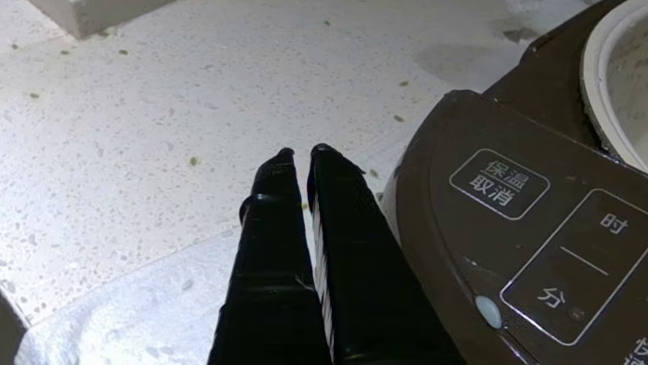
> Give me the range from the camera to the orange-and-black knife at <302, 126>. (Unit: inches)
I can't see the orange-and-black knife here.
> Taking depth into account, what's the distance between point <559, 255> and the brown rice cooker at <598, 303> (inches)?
roughly 0.6 inches
